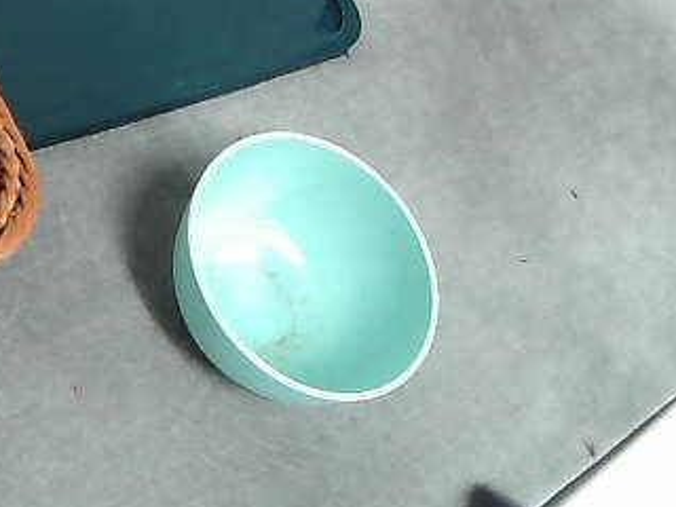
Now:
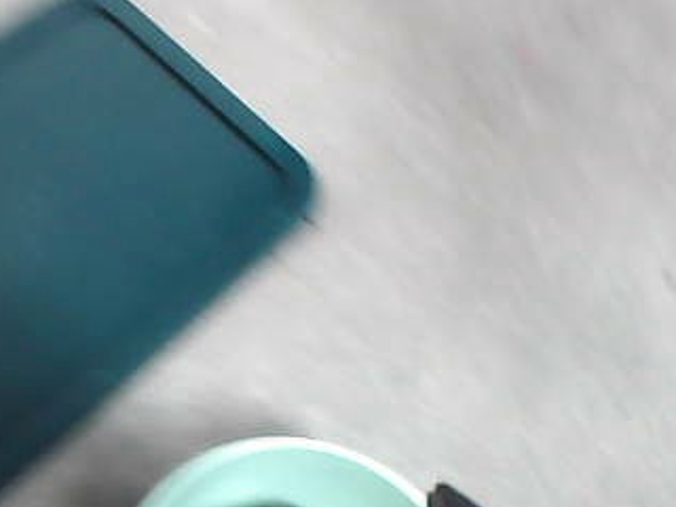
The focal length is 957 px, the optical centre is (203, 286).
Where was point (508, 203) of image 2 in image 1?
[482, 100]
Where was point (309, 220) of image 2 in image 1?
[345, 51]
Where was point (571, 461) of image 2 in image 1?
[484, 277]
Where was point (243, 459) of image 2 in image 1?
[291, 155]
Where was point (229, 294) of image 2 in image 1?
[280, 74]
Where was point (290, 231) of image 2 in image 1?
[333, 50]
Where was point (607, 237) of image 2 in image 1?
[541, 150]
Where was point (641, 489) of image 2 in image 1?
[524, 312]
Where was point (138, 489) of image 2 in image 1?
[188, 171]
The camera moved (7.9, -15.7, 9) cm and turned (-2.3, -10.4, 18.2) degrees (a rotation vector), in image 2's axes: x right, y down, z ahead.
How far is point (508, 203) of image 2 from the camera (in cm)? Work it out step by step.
Match in image 1: (482, 100)
Lens distortion: small
With the camera's turn undone = (482, 100) rotated by (2.3, 10.4, -18.2) degrees = (598, -67)
Parallax in y = -67 − 203 = -270 px
Pixels from centre = -67 − 286 = -353 px
Depth = (focal length × move down − pixels from centre × move ahead) / parallax = (957 × (-15.7) − (-353) × 9) / (-270) = (-15024.9 − (-3177)) / (-270) = -11847.9 / (-270) = 43.9 cm
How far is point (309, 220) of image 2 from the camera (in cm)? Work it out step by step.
Match in image 1: (345, 51)
Lens distortion: small
With the camera's turn undone = (345, 51) rotated by (2.3, 10.4, -18.2) degrees = (437, -62)
Parallax in y = -62 − 220 = -282 px
Pixels from centre = -62 − 286 = -348 px
Depth = (focal length × move down − pixels from centre × move ahead) / parallax = (957 × (-15.7) − (-348) × 9) / (-282) = (-15024.9 − (-3132)) / (-282) = -11892.9 / (-282) = 42.2 cm
